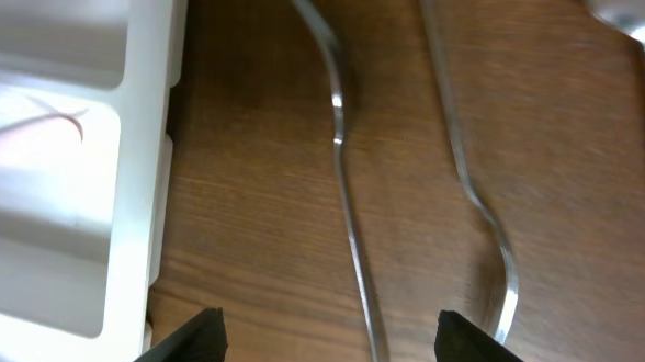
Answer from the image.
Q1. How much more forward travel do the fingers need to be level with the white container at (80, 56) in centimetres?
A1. 12.9 centimeters.

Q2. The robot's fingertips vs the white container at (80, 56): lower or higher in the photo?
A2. Lower.

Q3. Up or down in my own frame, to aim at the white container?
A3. Up.

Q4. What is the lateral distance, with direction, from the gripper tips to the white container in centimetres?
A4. 13.2 centimeters to the left.

